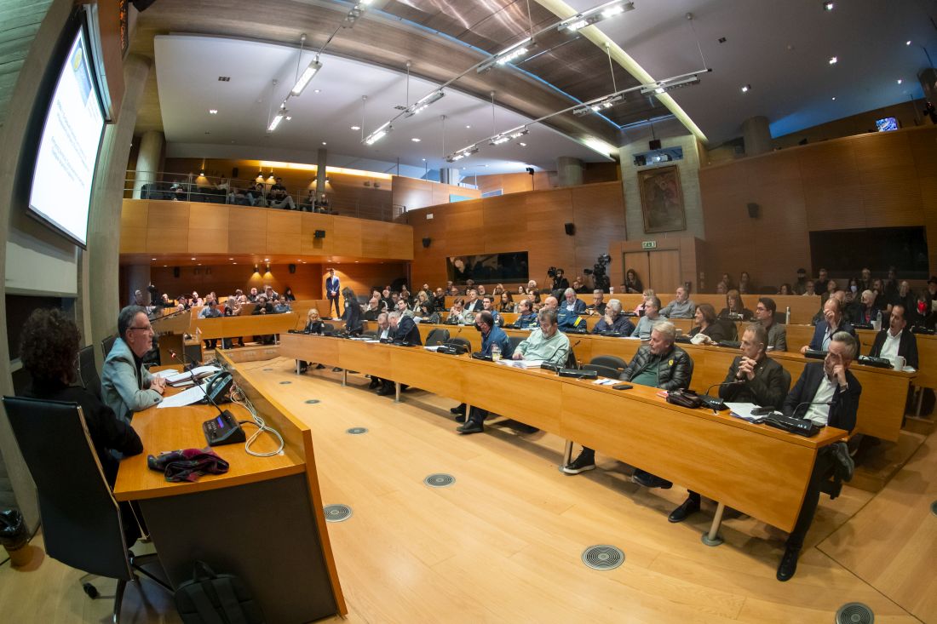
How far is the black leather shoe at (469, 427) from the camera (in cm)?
416.0
